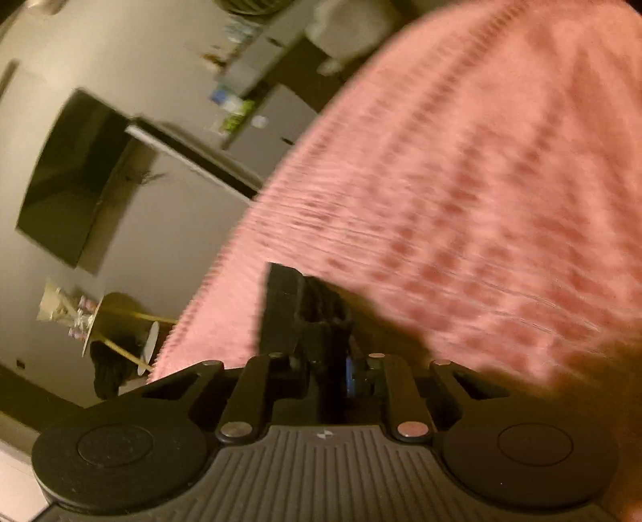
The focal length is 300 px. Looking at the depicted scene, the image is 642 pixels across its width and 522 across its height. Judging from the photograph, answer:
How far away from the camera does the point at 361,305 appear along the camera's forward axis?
0.19 metres

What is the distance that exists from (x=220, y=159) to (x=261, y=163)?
0.28 m

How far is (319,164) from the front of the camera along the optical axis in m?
0.34

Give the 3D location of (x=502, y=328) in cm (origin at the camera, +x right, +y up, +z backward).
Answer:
(7.9, -2.6, -11.6)

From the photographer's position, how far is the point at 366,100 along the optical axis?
33.7 centimetres

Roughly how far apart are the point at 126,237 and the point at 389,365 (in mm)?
1934

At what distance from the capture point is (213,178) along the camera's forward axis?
53.05 inches

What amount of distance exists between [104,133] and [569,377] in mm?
1862

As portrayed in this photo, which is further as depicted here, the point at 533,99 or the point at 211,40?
the point at 211,40

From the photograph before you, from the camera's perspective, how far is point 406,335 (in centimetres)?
15.7

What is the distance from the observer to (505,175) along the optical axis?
0.472 feet

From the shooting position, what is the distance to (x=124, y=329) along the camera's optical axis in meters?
1.70

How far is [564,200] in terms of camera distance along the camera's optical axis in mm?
110

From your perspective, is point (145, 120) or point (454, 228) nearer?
point (454, 228)

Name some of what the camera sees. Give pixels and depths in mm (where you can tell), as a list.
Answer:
- black pants (316, 317)
- pink bedspread (481, 200): 152 mm

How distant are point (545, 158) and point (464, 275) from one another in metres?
0.09

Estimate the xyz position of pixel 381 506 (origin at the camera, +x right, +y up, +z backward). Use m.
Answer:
(0.009, -0.038, -0.037)

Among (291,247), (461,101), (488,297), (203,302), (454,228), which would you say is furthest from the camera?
(203,302)
